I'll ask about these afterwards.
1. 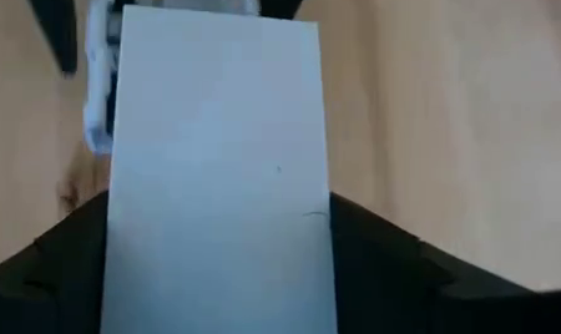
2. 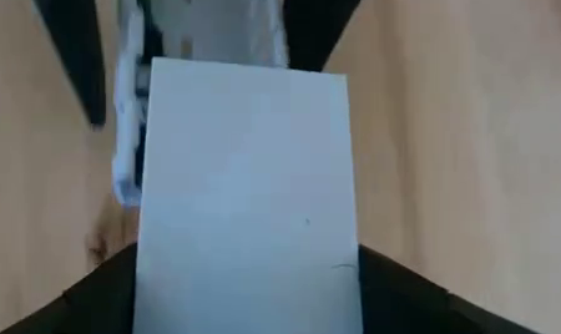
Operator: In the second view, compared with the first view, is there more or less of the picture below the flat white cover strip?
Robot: less
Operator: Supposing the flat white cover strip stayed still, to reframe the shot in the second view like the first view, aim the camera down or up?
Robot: down
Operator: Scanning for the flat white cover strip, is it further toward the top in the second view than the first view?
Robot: no
